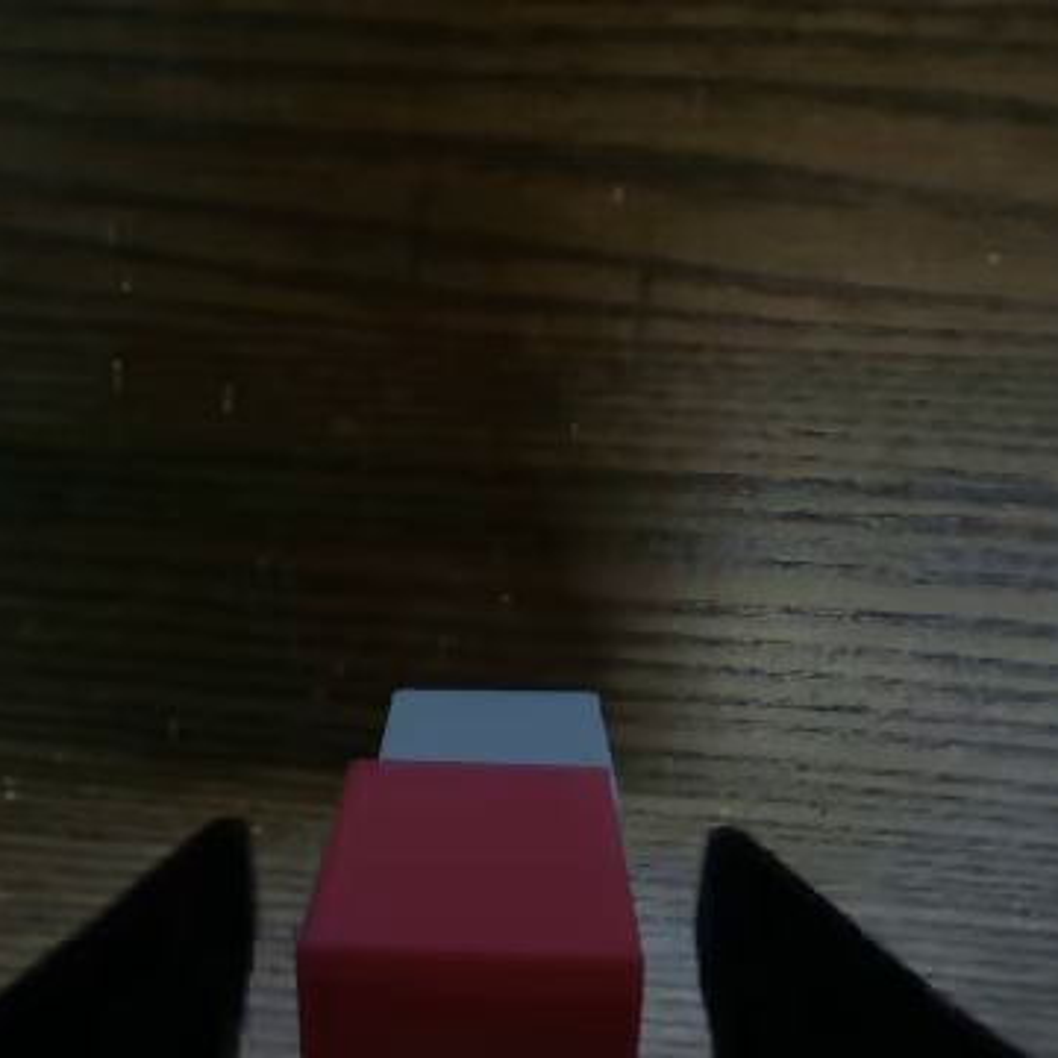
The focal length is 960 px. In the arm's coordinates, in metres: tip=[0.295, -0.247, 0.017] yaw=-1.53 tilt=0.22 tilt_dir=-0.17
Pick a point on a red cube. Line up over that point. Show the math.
Red cube: at (468, 959)
Going straight down, the gripper lands at: (469, 757)
Gap right in the image ~ 0.000 m
Gap up in the image ~ 0.012 m, after correcting for the viewing angle (in raw pixels, the point is below the landing spot)
Image right, in the arm's axes = (cos(yaw), sin(yaw)) = (cos(-1.53), sin(-1.53)) = (0.041, -0.999)
Image up, in the arm's axes = (-sin(yaw), cos(yaw)) = (0.999, 0.041)
Move = gap right * image right + gap up * image up = 0.000 * (0.041, -0.999) + 0.012 * (0.999, 0.041) = (0.012, 0.000) m
Goal = tip + move = (0.295, -0.247) + (0.012, 0.000) = (0.307, -0.247) m
Length of the move = sqrt(0.012**2 + 0.000**2) = 0.012 m
Lined up already (within 0.02 m)? 0.012 < 0.02, so yes
